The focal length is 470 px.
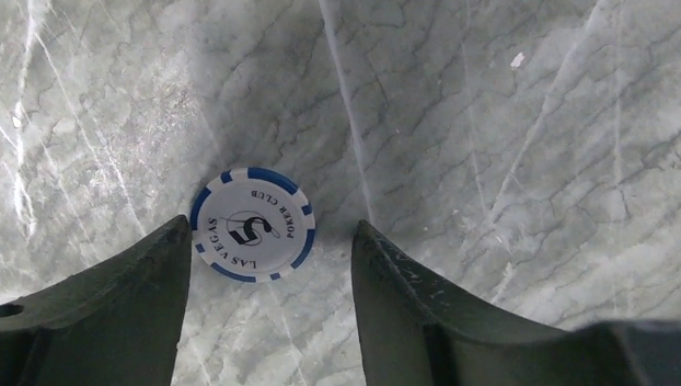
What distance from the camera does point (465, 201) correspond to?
0.152 m

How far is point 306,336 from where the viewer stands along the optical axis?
171 millimetres

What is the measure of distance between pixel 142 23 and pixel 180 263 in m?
0.067

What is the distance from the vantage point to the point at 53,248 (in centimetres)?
15.1

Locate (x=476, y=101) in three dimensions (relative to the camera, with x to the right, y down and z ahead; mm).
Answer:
(39, -27, 140)

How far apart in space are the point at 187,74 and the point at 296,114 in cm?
3.3

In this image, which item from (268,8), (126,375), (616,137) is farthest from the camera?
(616,137)

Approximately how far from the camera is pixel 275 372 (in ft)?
0.580

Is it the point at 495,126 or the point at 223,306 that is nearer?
the point at 495,126

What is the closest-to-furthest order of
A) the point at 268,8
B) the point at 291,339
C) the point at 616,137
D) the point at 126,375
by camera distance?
the point at 126,375, the point at 268,8, the point at 616,137, the point at 291,339

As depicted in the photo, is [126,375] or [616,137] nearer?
[126,375]

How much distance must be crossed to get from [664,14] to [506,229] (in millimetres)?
73

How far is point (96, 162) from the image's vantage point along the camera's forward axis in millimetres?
140

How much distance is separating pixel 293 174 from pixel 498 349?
4.14 inches

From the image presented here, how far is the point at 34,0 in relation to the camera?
4.73 inches

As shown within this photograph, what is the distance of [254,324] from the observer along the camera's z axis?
168 millimetres

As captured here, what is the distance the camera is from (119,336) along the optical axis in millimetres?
82

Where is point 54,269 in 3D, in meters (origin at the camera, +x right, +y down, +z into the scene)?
(-0.099, 0.026, 0.155)

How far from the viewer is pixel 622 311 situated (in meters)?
0.173

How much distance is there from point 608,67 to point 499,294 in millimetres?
78

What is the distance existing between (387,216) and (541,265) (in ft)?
0.179

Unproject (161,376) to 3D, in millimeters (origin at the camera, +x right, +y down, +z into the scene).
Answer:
(-43, 44, 111)
